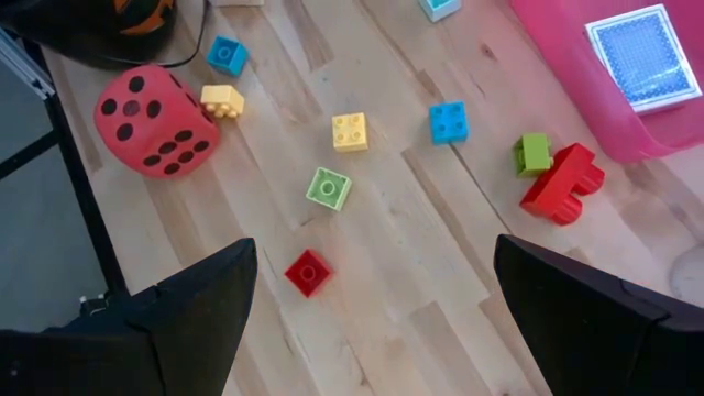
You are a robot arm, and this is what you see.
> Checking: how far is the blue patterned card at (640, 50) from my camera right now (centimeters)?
The camera is 30.8 centimeters from the blue patterned card at (640, 50).
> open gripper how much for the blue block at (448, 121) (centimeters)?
The blue block at (448, 121): about 3.4 centimeters.
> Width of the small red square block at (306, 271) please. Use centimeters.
That'd be about 3.6 centimeters.
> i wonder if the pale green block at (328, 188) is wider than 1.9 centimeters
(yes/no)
yes
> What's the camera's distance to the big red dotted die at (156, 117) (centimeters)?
The camera is 31.6 centimeters from the big red dotted die at (156, 117).
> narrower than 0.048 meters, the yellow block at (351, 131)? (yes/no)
yes
